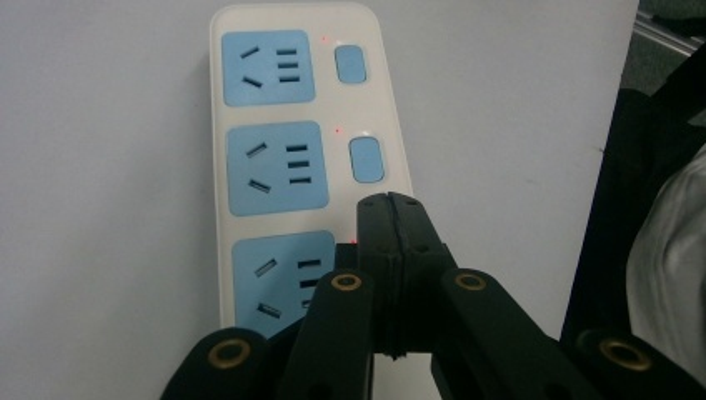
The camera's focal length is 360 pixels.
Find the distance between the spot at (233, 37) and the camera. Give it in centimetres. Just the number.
14.5
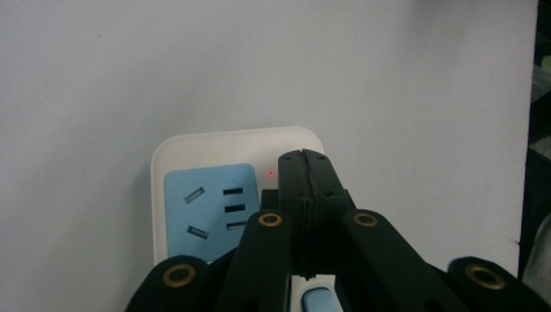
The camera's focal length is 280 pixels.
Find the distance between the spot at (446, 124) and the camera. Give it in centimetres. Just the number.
17.3
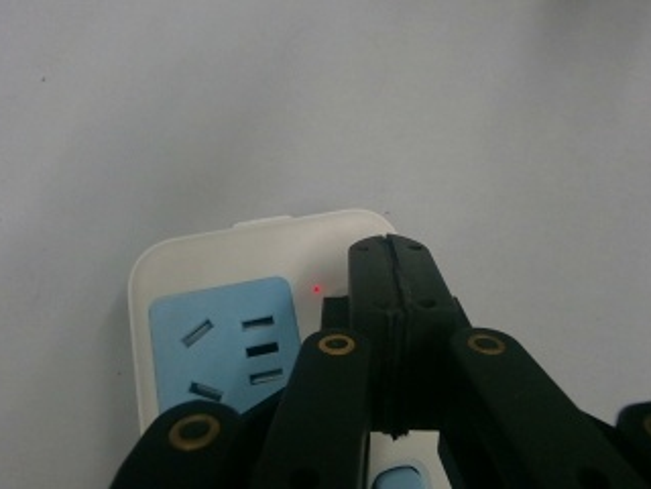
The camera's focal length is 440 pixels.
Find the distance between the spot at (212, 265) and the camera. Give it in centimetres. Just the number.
11.4
